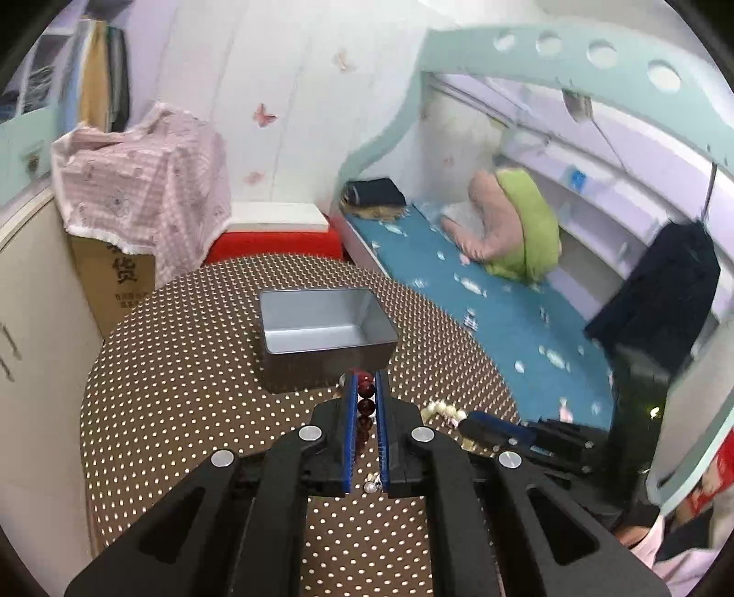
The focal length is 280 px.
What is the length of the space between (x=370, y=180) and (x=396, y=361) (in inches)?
55.51

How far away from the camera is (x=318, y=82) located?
113.4 cm

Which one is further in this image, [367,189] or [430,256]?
[367,189]

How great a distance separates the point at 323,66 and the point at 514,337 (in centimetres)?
160.1

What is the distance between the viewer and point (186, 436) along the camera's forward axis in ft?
0.712

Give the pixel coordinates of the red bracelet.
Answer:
(365, 400)

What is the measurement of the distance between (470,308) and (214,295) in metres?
0.962

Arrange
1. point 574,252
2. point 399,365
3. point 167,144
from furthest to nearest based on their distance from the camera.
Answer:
point 574,252 > point 167,144 > point 399,365

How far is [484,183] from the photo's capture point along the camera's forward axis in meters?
1.437

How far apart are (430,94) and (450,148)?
1.376ft

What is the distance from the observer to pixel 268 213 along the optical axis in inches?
53.72

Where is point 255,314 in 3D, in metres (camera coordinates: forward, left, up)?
(0.373, 0.156, -0.009)

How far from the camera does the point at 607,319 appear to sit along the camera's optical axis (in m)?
1.090

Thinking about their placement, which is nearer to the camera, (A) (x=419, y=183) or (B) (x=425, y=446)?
(B) (x=425, y=446)

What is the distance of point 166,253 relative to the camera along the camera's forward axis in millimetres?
672

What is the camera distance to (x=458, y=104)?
4.735 ft

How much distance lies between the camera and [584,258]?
1356 mm

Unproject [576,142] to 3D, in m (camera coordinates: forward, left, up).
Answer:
(1.222, -1.347, 1.067)
